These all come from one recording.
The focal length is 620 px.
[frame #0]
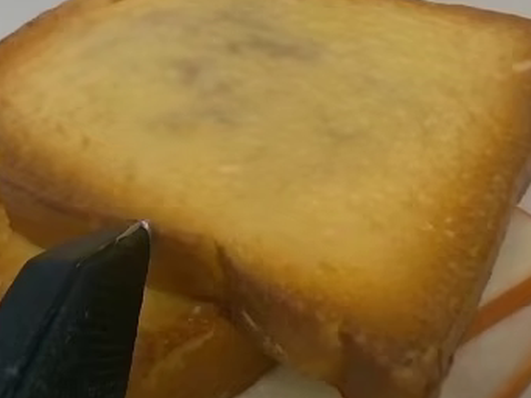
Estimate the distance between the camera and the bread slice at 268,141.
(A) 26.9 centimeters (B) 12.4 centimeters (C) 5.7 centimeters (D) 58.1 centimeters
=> (B)
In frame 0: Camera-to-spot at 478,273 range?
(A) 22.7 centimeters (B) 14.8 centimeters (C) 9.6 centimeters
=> (C)
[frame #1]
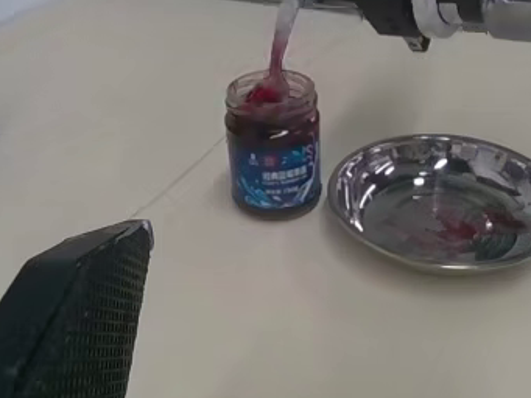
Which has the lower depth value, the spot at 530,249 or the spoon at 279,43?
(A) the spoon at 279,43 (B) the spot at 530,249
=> (B)
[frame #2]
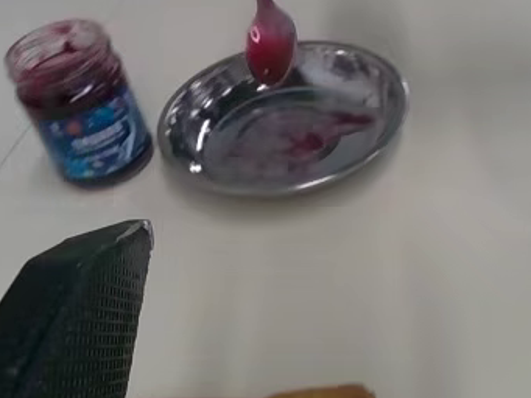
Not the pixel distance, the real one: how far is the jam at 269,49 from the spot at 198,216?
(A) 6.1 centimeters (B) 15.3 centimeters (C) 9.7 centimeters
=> (C)
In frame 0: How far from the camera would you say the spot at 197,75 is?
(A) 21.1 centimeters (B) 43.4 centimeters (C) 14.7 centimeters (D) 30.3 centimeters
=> (C)
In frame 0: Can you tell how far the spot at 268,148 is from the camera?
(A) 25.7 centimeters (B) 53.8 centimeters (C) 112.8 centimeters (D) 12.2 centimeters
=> (D)
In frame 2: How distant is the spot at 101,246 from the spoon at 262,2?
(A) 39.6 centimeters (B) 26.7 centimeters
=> (B)
